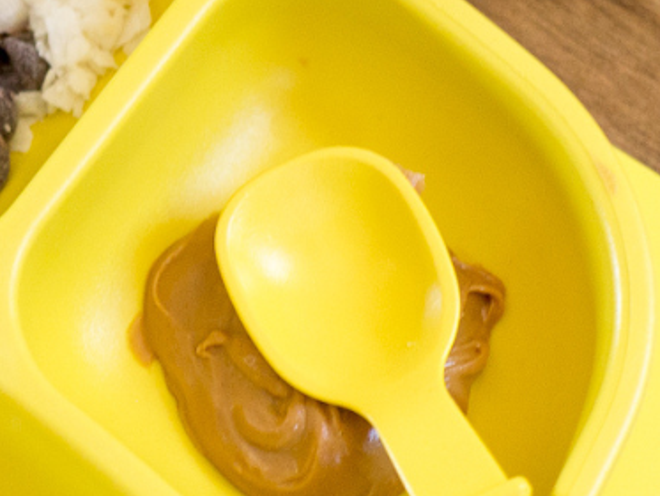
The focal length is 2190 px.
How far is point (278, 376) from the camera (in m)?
0.340
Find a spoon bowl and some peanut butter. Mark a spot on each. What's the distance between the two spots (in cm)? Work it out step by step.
Spoon bowl: pixel (340, 275), depth ≈ 33.7 cm
Peanut butter: pixel (266, 408), depth ≈ 34.0 cm
Offset across the image ≈ 2.3 cm
Depth offset = 34.0 - 33.7 = 0.3 cm
Straight-line distance = √(offset across the image² + depth offset²) = √(2.3² + 0.3²) = 2.3 cm
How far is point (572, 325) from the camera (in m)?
0.337
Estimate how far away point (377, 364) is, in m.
0.331
